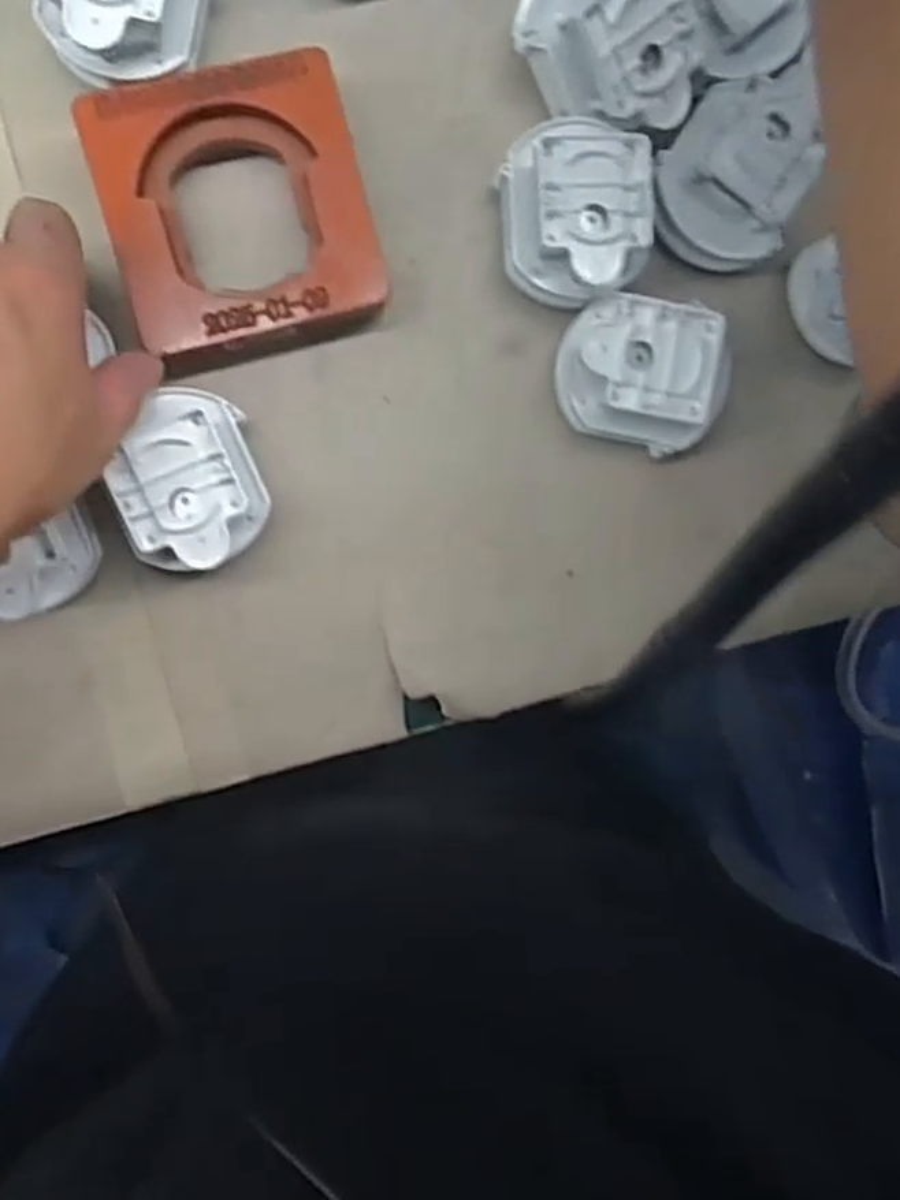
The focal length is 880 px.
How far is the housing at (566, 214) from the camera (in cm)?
36.2
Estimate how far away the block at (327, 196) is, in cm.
35.5
